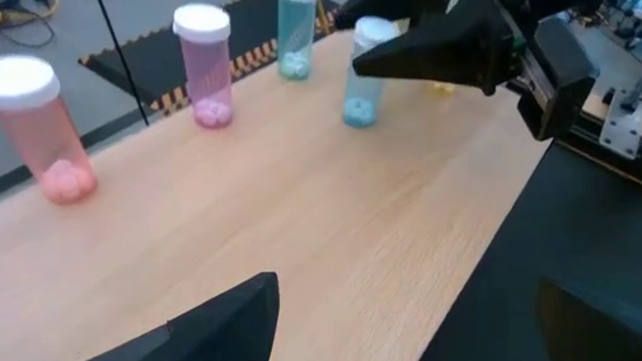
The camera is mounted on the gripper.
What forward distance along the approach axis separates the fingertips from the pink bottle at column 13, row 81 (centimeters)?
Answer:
6.3 cm.
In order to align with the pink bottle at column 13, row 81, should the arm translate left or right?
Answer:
Left.
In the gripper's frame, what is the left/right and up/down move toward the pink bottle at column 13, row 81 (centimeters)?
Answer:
Left by 14.2 cm; up by 5.4 cm.
